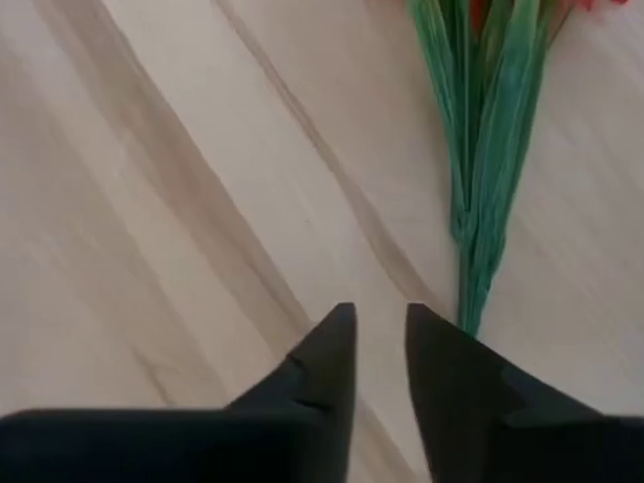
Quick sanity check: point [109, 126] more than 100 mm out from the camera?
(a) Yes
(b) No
a
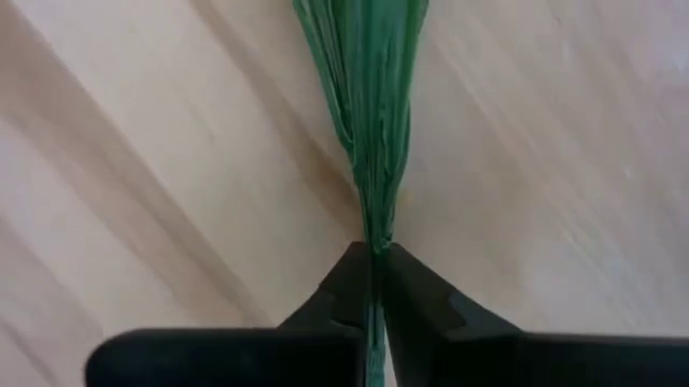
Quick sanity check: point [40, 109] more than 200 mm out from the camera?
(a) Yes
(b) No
b
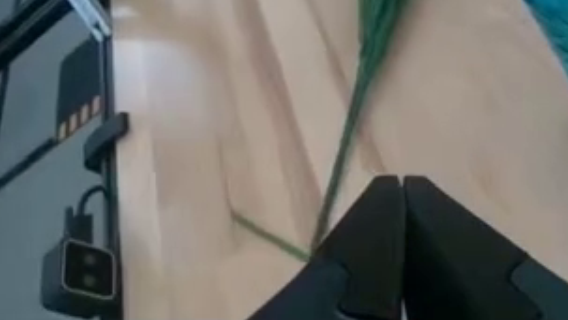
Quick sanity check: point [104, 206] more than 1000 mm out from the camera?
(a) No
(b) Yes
a
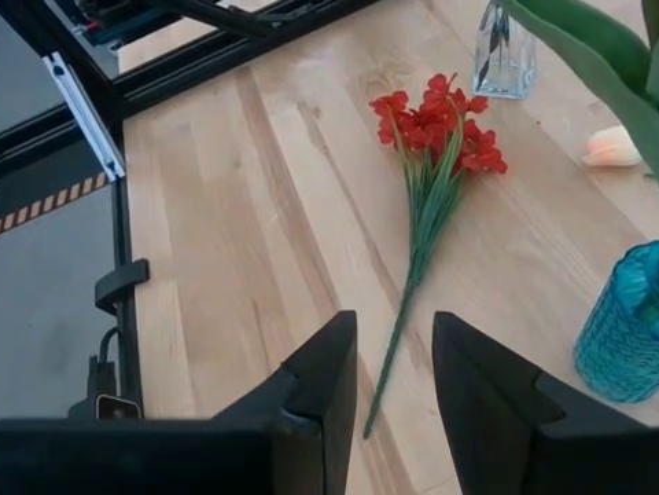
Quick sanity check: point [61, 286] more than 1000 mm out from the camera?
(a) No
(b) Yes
b
